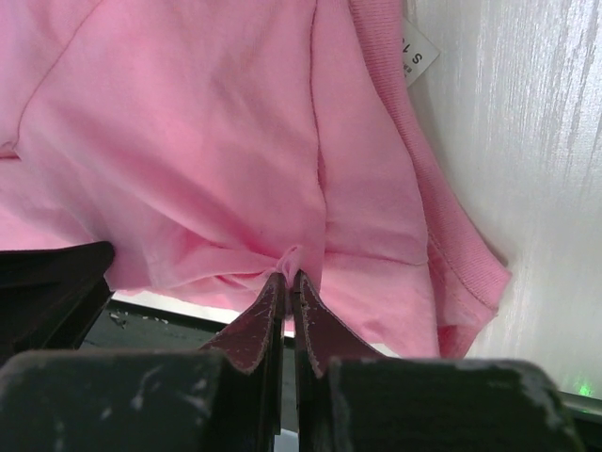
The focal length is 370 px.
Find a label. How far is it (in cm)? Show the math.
Position in the image: (419, 51)
Edge pixels: (403, 52), (439, 52)
Span in the image = 439 - 403 = 36 px
Real span ≈ 1.1 cm
Distance from the camera = focal length * real span / span in the image = 370 * 1.1 / 36 = 11.3 cm
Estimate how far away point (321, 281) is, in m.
0.166
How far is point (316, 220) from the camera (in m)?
0.157
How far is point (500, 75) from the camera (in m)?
0.110
